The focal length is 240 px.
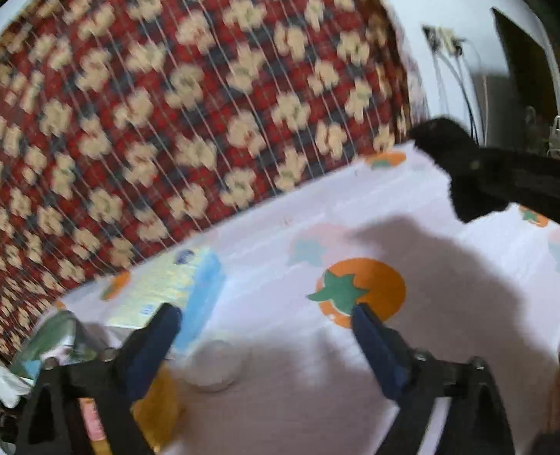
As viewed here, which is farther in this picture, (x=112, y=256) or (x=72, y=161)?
(x=112, y=256)

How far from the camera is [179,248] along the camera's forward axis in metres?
0.424

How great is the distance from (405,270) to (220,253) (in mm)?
259

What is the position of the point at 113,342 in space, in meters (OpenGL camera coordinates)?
(-0.228, -0.157, -0.236)

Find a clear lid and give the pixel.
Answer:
[213,367]

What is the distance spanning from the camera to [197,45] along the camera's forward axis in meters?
0.281

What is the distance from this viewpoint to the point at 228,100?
348 millimetres

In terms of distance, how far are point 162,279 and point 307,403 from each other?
0.186 metres

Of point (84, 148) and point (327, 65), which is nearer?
point (84, 148)

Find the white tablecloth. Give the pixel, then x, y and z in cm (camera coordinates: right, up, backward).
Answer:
(309,383), at (2.2, -10.6, -13.6)

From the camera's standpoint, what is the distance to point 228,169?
0.406m

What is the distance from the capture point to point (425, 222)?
0.773 feet

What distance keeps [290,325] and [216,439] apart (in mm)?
113

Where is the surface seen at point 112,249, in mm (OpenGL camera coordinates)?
(-338, -40, -388)

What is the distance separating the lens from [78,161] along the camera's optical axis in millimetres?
294

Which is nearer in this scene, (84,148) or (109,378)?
(109,378)

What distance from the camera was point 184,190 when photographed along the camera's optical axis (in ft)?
1.306

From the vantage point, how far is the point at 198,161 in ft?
1.255

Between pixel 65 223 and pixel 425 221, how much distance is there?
1.978 feet
